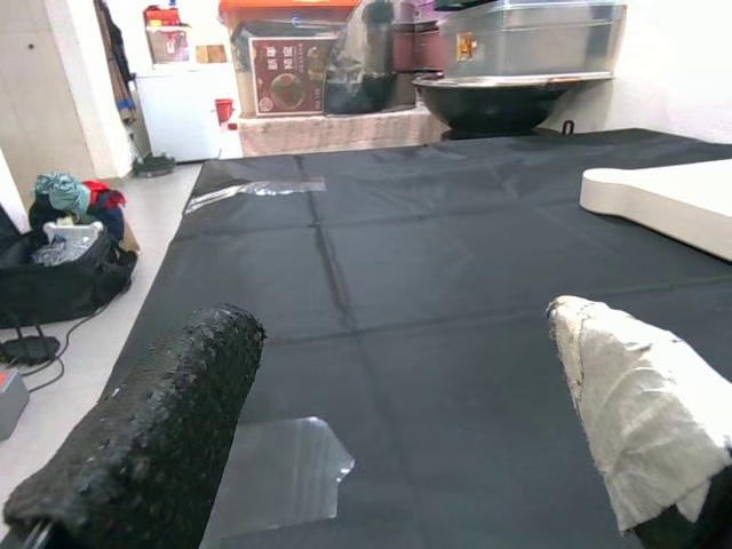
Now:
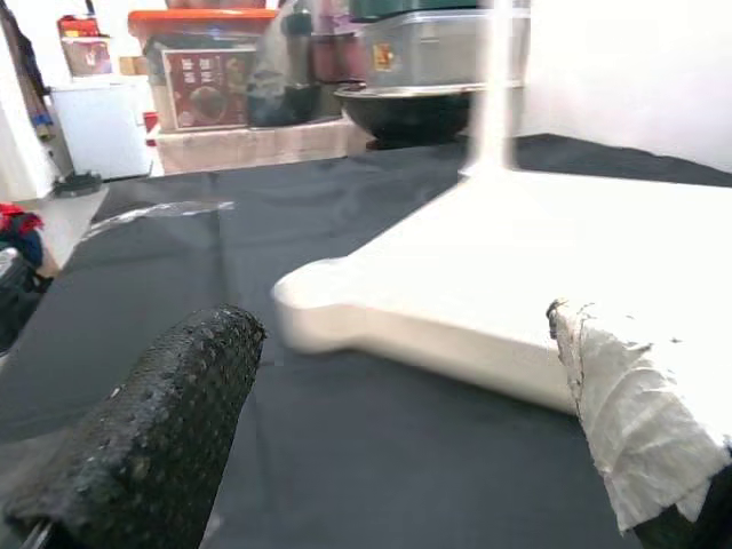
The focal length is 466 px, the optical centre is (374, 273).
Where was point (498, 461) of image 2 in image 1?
hidden
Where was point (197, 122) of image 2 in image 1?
[276, 108]
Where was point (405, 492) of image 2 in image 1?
[535, 460]
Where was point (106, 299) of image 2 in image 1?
[220, 265]
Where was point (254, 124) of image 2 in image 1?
[330, 111]
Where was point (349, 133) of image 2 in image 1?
[424, 122]
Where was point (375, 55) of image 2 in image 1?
[458, 44]
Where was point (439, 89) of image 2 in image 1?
[523, 80]
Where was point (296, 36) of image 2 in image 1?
[377, 24]
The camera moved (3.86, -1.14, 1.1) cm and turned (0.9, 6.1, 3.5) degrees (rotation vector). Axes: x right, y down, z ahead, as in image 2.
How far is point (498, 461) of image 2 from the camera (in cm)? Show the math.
In image 1: hidden, so can't triangulate
Estimated depth: about 20.1 cm
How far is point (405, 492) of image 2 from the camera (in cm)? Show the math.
In image 1: (535, 460)
Lens distortion: small
Corrected for the turn = (535, 460) rotated by (-0.9, -6.1, -3.5) degrees = (493, 454)
Disparity in x = 493 - 405 = 88 px
Pixels from centre = 493 - 374 = 119 px
Depth = (focal length * move right - pixels from centre * move ahead) / disparity = (466 * 3.86 - 119 * 1.1) / 88 = (1798.76 - 130.9) / 88 = 1667.86 / 88 = 19.0 cm
